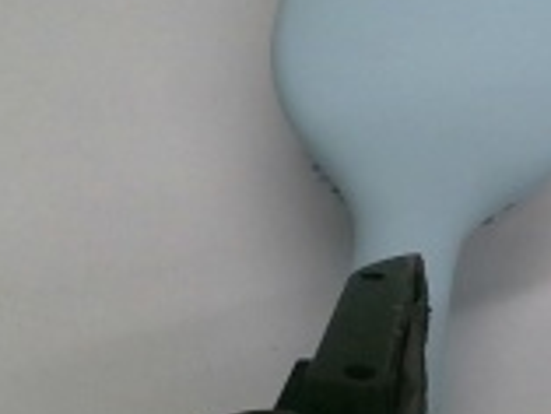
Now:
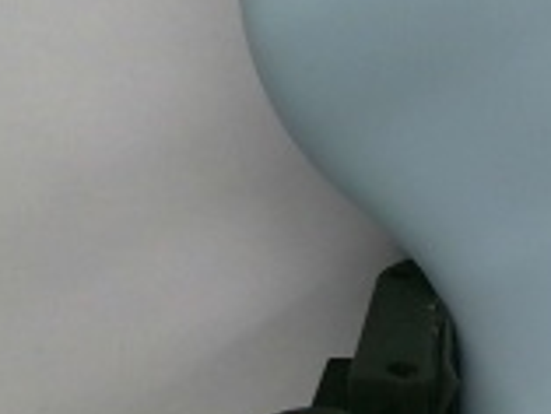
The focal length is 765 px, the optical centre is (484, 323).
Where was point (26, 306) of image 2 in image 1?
[94, 180]
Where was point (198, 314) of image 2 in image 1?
[203, 206]
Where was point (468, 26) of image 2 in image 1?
[399, 63]
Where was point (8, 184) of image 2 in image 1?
[101, 107]
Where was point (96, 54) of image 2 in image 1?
[175, 47]
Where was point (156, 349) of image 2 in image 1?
[171, 221]
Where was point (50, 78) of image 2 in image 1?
[143, 54]
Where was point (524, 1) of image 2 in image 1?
[430, 57]
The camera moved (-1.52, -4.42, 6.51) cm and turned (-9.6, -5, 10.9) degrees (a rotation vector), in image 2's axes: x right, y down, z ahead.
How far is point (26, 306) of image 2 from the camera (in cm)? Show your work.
Match in image 1: (94, 180)
Lens distortion: small
Corrected for the turn = (94, 180) rotated by (9.6, 5, -10.9) degrees = (130, 123)
Shift in y = 123 - 306 = -183 px
Pixels from centre = 123 - 323 = -200 px
Depth = (focal length × move down - pixels from centre × move ahead) / shift = (765 × (-4.42) - (-200) × 6.51) / (-183) = (-3381.3 - (-1302)) / (-183) = -2079.3 / (-183) = 11.4 cm
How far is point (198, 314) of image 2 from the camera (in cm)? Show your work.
Match in image 1: (203, 206)
Lens distortion: small
Corrected for the turn = (203, 206) rotated by (9.6, 5, -10.9) degrees = (239, 127)
Shift in y = 127 - 314 = -187 px
Pixels from centre = 127 - 323 = -196 px
Depth = (focal length × move down - pixels from centre × move ahead) / shift = (765 × (-4.42) - (-196) × 6.51) / (-187) = (-3381.3 - (-1275.96)) / (-187) = -2105.34 / (-187) = 11.3 cm
